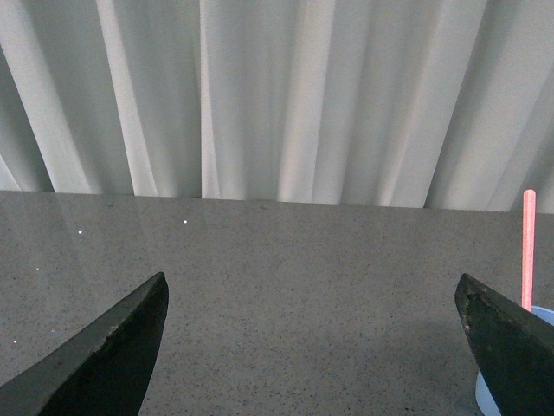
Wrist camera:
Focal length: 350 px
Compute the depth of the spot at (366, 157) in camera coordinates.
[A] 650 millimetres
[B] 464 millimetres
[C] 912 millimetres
[A] 650 millimetres

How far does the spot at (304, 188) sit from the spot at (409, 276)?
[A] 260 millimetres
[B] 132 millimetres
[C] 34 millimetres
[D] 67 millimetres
[A] 260 millimetres

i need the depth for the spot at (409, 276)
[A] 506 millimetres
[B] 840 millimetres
[A] 506 millimetres

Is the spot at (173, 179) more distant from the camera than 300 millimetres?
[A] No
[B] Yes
[B] Yes

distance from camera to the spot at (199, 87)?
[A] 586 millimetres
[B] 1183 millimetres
[A] 586 millimetres

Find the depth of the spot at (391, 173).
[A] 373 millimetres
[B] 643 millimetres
[B] 643 millimetres

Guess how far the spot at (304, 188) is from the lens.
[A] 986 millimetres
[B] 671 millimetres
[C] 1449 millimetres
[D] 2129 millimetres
[B] 671 millimetres

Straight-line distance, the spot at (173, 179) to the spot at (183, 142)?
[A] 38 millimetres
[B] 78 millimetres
[B] 78 millimetres

